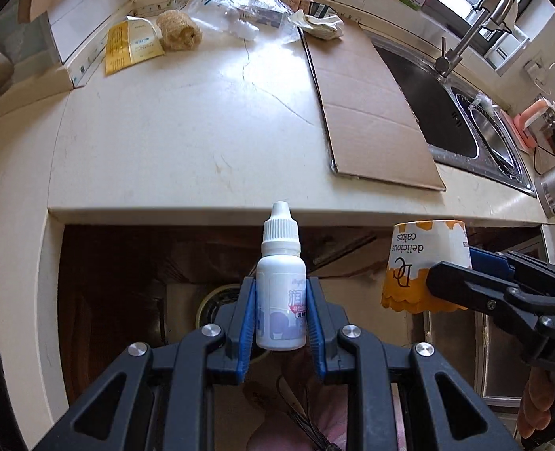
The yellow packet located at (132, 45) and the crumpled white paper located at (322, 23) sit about 31 cm from each other.
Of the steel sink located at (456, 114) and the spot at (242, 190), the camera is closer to the spot at (242, 190).
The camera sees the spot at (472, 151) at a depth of 40 cm.
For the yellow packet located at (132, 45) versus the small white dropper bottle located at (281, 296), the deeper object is the yellow packet.
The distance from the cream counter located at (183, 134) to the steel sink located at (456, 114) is 63 cm.
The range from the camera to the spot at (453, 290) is 9 cm.
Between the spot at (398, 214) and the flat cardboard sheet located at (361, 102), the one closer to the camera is the spot at (398, 214).
